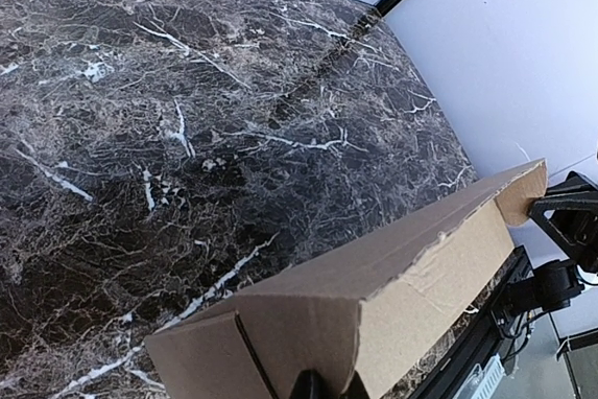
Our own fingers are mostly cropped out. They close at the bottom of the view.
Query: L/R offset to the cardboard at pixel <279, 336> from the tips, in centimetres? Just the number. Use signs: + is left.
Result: 1.5
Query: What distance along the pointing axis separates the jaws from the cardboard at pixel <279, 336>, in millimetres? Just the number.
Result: 8
